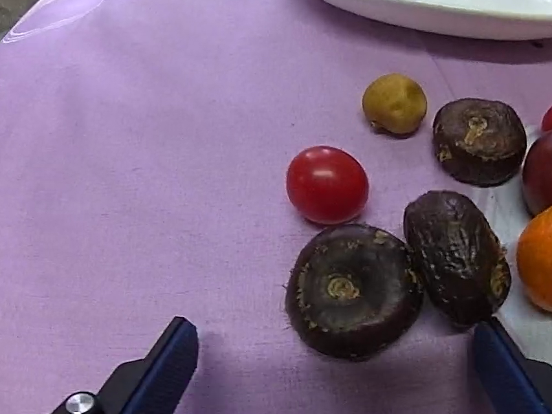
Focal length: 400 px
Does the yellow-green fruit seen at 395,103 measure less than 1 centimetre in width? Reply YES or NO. NO
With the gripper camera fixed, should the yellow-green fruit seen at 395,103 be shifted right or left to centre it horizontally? left
